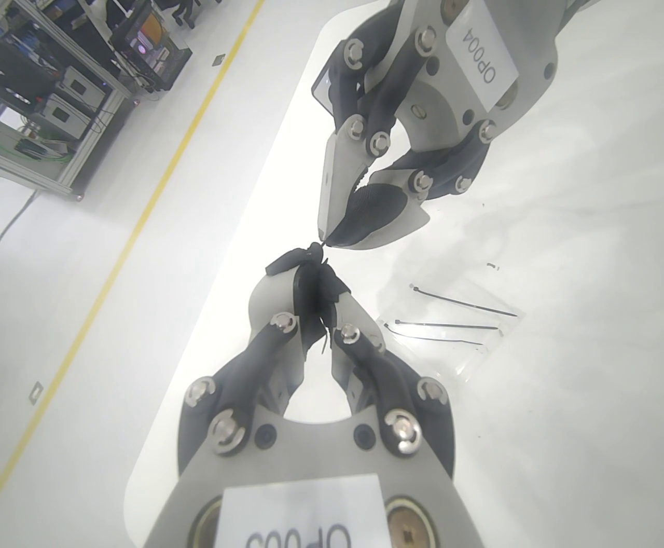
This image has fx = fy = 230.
Does point (513, 495) lie farther from the camera than point (272, 233)?

No.

Does point (340, 132) lie farther from the camera than point (563, 270)?

No.

Does point (393, 65) lie farther from the camera than point (58, 364)?

No.

From this vantage point, how far off is point (405, 261)? Report lengths in inches. No need to be exact.

It's roughly 12 inches from the lens.

Please give distance of point (405, 261) from point (393, 65). Report lengths in inches. No need to be exact.

Close to 9 inches.

